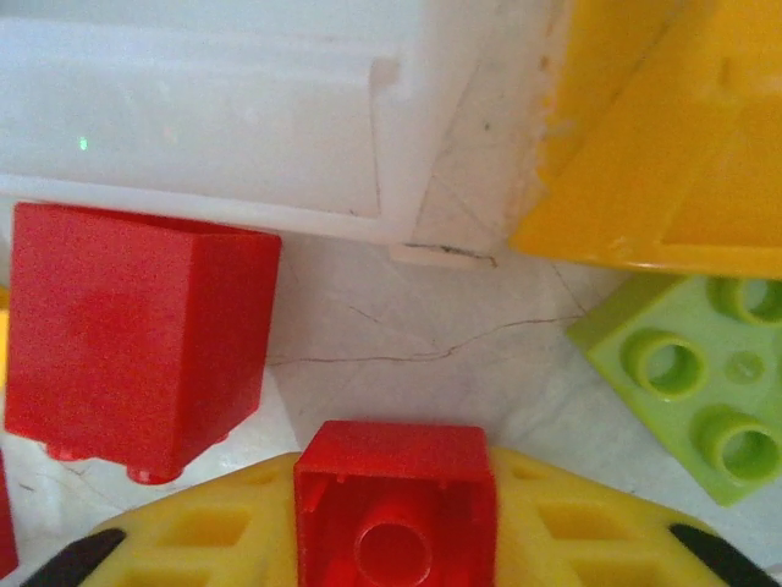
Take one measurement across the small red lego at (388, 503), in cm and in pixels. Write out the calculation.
Actual span ≈ 3.2 cm
Edge pixels: (296, 503), (496, 503)
Apparent span = 496 - 296 = 200 px
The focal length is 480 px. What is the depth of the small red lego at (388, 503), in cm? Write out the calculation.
Depth = focal length × actual span / apparent span = 480 × 3.2 / 200 = 7.7 cm
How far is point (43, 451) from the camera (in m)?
0.116
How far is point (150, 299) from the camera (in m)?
0.070
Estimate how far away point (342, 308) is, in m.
0.098
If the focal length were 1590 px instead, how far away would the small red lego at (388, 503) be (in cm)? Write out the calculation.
Depth = focal length × actual span / apparent span = 1590 × 3.2 / 200 = 25.4 cm
